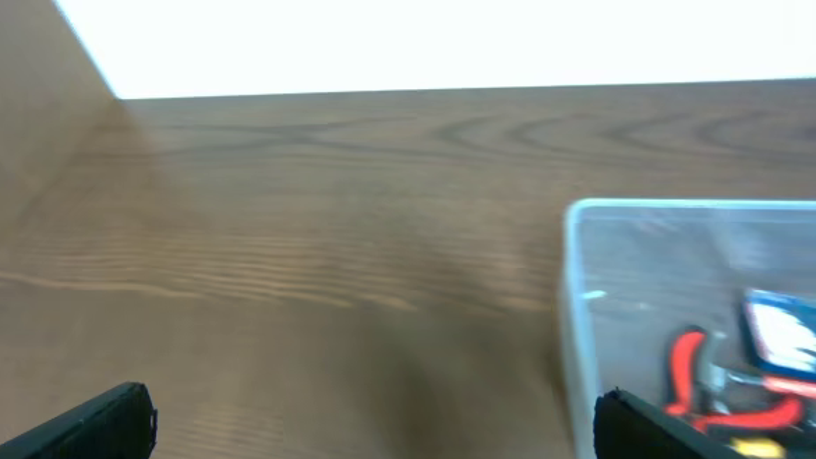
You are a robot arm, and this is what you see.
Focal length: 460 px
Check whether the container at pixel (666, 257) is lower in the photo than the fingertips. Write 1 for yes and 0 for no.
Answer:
0
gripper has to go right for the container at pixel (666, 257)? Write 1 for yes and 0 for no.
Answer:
1
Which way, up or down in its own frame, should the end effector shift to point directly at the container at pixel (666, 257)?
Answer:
down
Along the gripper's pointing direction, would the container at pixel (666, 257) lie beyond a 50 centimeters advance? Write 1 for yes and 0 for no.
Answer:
0
